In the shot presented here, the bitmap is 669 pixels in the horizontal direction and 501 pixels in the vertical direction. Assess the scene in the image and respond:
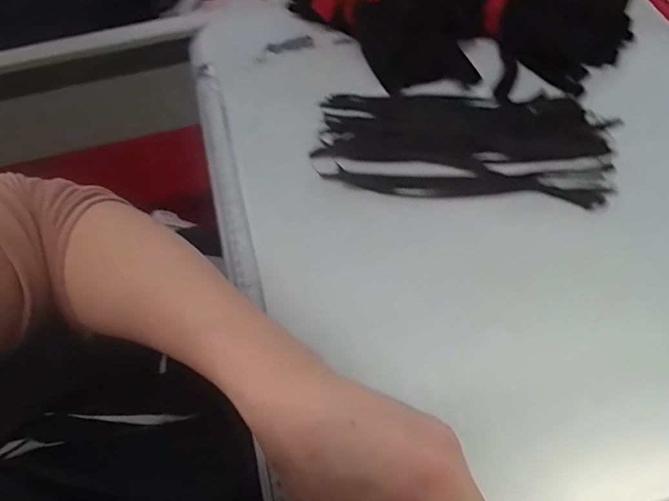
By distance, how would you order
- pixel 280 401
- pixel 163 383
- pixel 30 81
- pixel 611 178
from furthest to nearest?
pixel 163 383, pixel 30 81, pixel 611 178, pixel 280 401

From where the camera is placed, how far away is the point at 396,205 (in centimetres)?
40.4

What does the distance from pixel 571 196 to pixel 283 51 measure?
300 millimetres

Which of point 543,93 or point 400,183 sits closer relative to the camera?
point 400,183

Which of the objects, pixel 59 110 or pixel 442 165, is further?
pixel 59 110

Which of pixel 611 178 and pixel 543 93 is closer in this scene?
pixel 611 178

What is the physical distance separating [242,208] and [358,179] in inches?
3.77

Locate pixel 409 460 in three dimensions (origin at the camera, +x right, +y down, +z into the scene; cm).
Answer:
(2.9, 8.0, 19.5)

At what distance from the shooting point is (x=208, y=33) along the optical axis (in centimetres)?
52.2

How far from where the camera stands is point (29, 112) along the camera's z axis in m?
0.584

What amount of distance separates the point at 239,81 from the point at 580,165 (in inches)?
12.25

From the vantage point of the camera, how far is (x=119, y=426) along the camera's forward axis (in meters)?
0.587

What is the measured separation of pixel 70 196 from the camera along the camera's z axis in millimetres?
295

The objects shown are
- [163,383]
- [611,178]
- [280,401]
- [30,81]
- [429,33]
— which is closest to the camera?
[280,401]

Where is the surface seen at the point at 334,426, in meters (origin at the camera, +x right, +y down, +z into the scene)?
(0.000, 0.074, 0.213)

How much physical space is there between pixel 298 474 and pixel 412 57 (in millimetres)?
362

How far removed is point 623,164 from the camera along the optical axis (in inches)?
15.61

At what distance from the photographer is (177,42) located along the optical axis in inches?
21.36

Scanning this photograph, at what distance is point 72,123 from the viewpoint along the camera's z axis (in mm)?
609

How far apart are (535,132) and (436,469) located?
31.9 cm

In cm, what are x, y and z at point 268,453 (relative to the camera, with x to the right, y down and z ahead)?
(-2.8, 8.7, 21.7)

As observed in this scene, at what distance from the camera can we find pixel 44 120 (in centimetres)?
59.8

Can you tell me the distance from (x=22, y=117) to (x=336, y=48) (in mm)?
379
